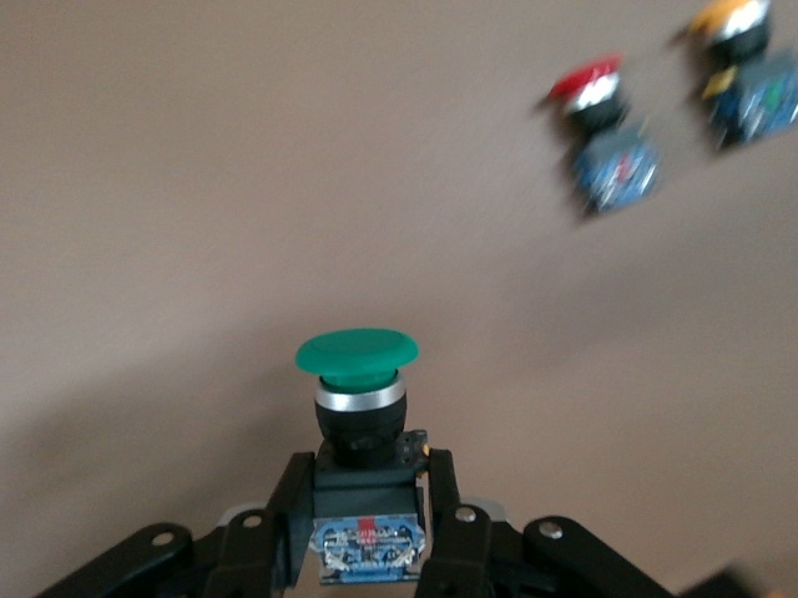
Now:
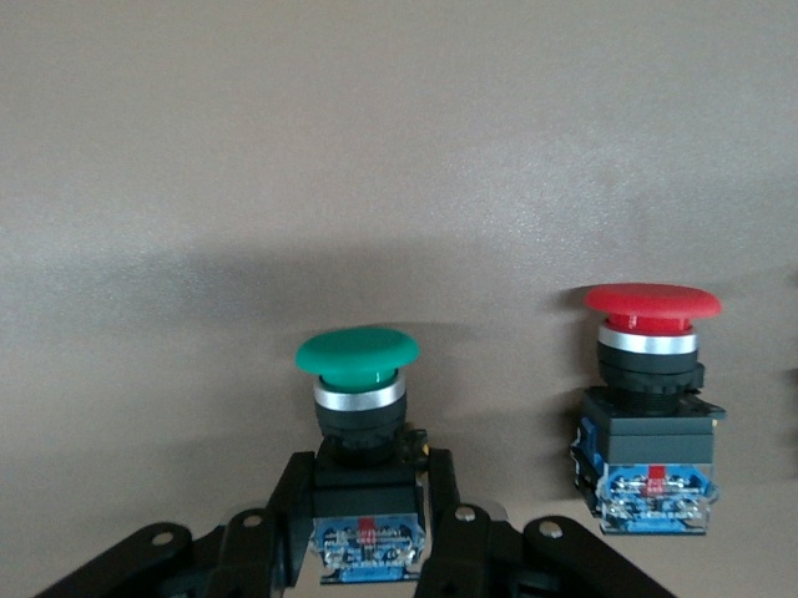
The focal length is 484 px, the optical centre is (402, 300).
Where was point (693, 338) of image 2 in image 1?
[616, 77]
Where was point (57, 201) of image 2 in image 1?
[239, 149]
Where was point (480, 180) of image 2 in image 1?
[471, 48]
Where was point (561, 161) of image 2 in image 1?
[512, 21]
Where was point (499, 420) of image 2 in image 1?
[532, 182]
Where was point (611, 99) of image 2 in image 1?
out of view
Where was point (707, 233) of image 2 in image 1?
[608, 31]
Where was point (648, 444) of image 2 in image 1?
[615, 144]
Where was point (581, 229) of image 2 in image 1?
[537, 55]
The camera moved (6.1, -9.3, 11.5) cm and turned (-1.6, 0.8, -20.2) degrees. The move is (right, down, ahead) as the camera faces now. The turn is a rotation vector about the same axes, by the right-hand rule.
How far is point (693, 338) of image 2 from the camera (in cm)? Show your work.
Same point in image 1: (616, 77)
Lens distortion: small
With the camera's turn undone = (616, 77) rotated by (1.6, -0.8, 20.2) degrees = (677, 150)
Parallax in y = 150 − 338 = -188 px
Pixels from centre = 150 − 300 = -150 px
Depth = (focal length × move down − pixels from centre × move ahead) / parallax = (484 × (-9.3) − (-150) × 11.5) / (-188) = (-4501.2 − (-1725)) / (-188) = -2776.2 / (-188) = 14.8 cm
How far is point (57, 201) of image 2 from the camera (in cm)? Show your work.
Same point in image 1: (239, 149)
Lens distortion: small
With the camera's turn undone = (239, 149) rotated by (1.6, -0.8, 20.2) degrees = (295, 85)
Parallax in x = 295 − 57 = 238 px
Pixels from centre = 295 − 402 = -107 px
Depth = (focal length × move right − pixels from centre × move ahead) / parallax = (484 × 6.1 − (-107) × 11.5) / 238 = (2952.4 − (-1230.5)) / 238 = 4182.9 / 238 = 17.6 cm
